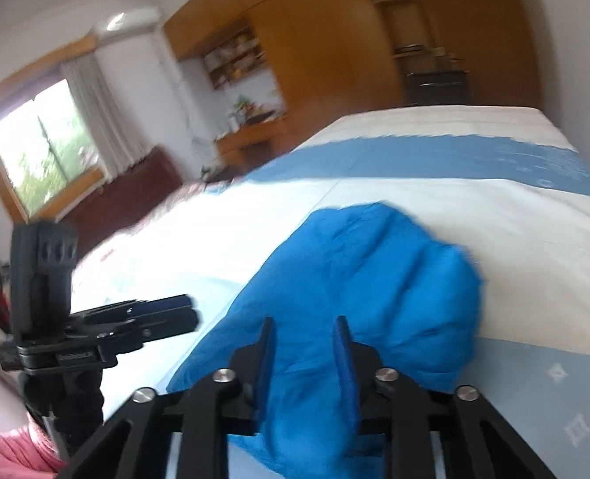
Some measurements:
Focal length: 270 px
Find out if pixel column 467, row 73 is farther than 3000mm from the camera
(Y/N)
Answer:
N
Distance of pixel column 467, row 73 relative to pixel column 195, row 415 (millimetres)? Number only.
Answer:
2128
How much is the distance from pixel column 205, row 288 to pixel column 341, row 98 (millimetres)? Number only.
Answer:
2149
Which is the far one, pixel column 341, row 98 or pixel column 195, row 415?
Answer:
pixel column 341, row 98
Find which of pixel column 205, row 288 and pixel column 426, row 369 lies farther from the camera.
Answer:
pixel column 205, row 288
